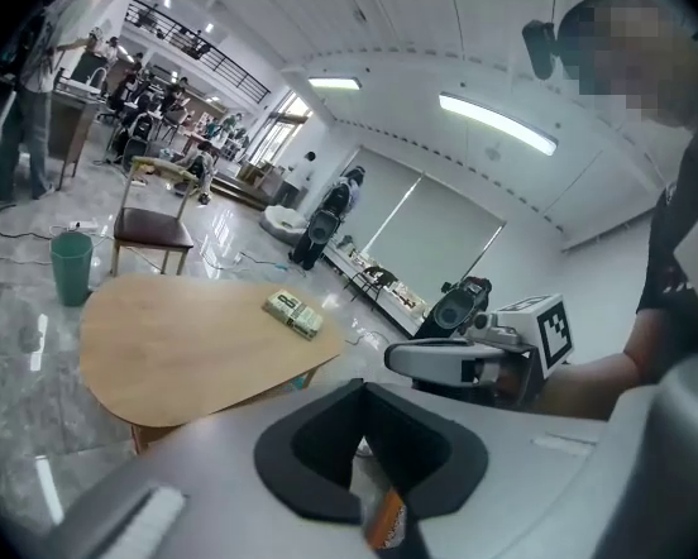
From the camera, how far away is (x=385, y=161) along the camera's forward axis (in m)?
3.68

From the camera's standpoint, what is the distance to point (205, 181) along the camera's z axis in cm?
240.9

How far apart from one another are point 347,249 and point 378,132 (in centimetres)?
276.2

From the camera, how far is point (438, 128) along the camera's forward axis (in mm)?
2314

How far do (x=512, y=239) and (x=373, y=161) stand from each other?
3175 millimetres

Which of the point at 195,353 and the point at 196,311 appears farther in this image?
the point at 196,311

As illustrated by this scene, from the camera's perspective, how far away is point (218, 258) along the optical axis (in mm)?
1651

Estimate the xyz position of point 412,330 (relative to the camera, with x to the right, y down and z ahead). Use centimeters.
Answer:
(106.0, 85.4, 299.9)

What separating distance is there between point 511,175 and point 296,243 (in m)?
3.66

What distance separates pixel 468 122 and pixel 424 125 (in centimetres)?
89.0

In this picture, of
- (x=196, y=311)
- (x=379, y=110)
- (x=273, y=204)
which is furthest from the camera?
(x=273, y=204)

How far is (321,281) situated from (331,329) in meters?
2.00

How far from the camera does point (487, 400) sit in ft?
0.45

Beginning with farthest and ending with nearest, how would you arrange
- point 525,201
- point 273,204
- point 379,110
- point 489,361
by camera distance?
1. point 273,204
2. point 379,110
3. point 525,201
4. point 489,361

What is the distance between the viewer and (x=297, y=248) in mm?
2843

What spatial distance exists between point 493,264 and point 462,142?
1.94 m

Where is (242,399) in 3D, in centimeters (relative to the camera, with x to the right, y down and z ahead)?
(-27.0, 29.4, 39.6)

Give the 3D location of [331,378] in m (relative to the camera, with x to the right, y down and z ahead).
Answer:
(-0.132, 0.726, 1.296)

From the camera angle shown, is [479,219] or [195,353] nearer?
[195,353]

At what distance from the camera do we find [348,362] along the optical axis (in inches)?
62.73

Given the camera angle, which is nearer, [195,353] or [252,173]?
[195,353]

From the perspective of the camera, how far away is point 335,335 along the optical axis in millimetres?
927

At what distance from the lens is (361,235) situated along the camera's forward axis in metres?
3.78
